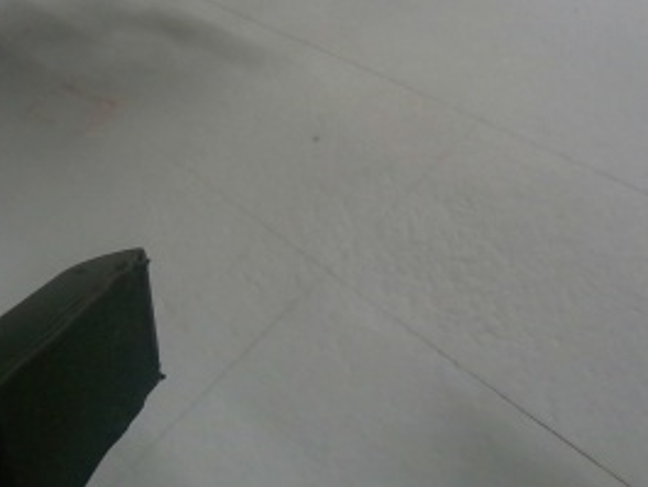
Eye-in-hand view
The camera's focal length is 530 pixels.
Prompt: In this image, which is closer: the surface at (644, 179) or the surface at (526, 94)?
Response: The surface at (644, 179).

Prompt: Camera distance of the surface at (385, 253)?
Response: Roughly 18.7 cm.

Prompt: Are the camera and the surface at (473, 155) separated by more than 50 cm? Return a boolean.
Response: False

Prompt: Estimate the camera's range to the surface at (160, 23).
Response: Roughly 30.7 cm.

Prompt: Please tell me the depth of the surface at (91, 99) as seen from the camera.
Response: Roughly 27.5 cm.

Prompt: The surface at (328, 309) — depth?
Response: Roughly 17.8 cm.

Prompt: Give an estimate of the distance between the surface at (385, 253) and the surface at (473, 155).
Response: Roughly 5.6 cm.

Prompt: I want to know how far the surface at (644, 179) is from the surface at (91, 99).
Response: Roughly 25.5 cm.

